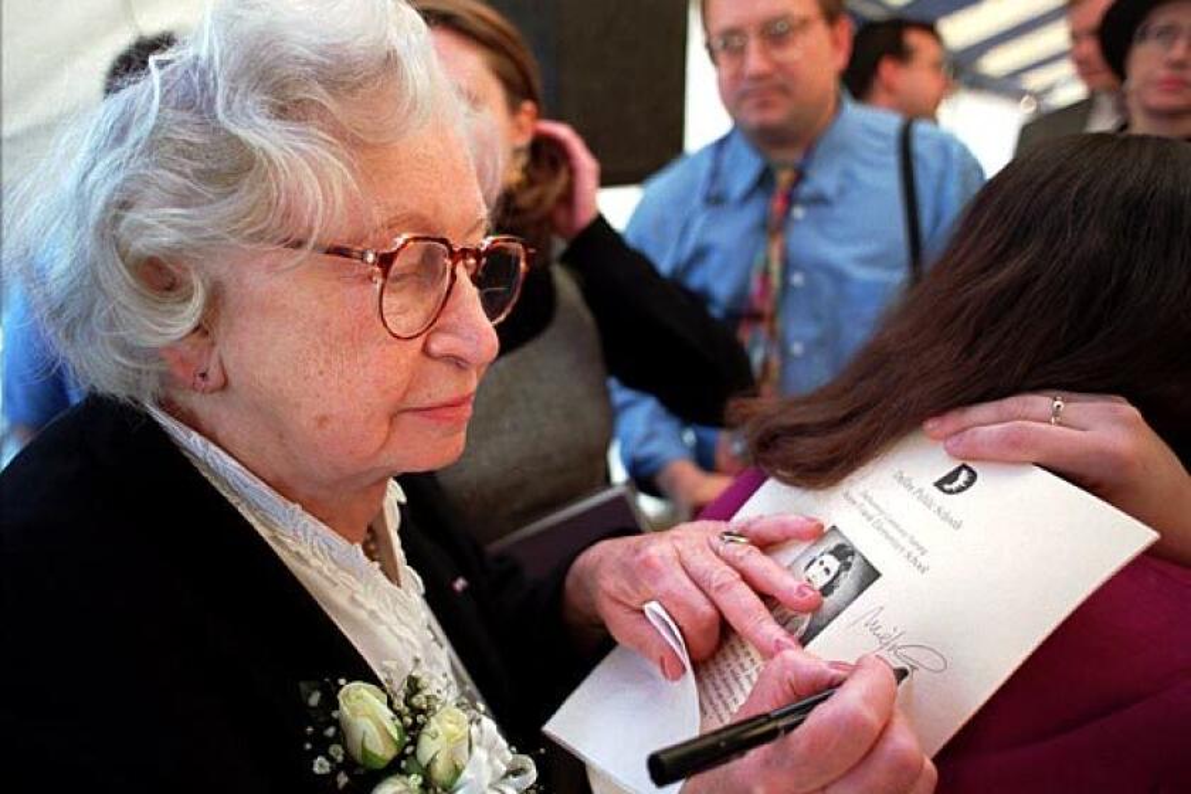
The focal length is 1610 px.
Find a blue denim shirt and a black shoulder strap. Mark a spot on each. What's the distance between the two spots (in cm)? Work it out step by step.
Blue denim shirt: at (820, 251), depth ≈ 202.5 cm
Black shoulder strap: at (910, 199), depth ≈ 200.9 cm
Gap across the image ≈ 12.9 cm
Depth gap = 202.5 - 200.9 = 1.6 cm
Straight-line distance = √(gap across the image² + depth gap²) = √(12.9² + 1.6²) = 13.0 cm
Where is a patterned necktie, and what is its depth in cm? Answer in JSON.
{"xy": [769, 288], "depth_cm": 204.1}
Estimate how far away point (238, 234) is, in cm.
113.3
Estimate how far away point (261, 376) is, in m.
1.16
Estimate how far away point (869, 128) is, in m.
2.08
